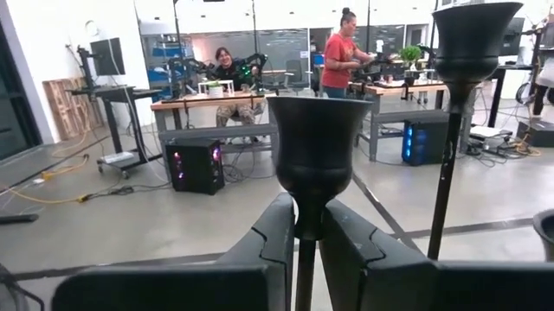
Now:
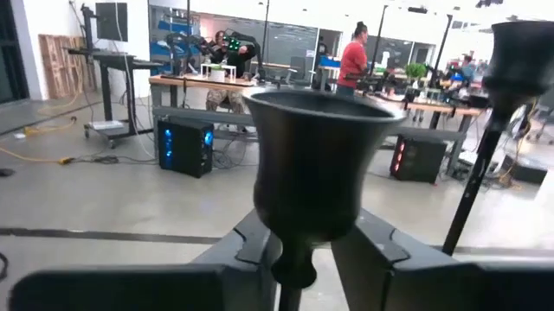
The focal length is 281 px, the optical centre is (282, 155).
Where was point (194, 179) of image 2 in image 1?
[208, 196]
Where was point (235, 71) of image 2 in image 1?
[233, 84]
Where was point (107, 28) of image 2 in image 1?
[104, 65]
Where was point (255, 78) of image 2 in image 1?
[253, 88]
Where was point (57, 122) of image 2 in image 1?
[71, 162]
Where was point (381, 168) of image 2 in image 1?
[393, 156]
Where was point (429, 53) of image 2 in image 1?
[423, 33]
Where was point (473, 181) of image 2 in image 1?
[446, 165]
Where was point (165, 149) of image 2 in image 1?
[177, 171]
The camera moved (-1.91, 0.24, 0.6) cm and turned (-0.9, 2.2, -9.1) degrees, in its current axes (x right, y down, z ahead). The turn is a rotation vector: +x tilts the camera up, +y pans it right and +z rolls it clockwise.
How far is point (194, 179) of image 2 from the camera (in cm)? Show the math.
Same point in image 1: (208, 196)
Lens distortion: small
Corrected for the turn = (208, 196) rotated by (0.9, -2.2, 9.1) degrees = (191, 179)
Parallax in x = 191 - 194 = -3 px, too small to triangulate
Depth ≈ 263.2 cm
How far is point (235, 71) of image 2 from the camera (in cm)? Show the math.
Same point in image 1: (233, 84)
Lens distortion: small
Corrected for the turn = (233, 84) rotated by (0.9, -2.2, 9.1) degrees = (234, 71)
Parallax in x = 234 - 235 = -1 px, too small to triangulate
Depth ≈ 306.9 cm
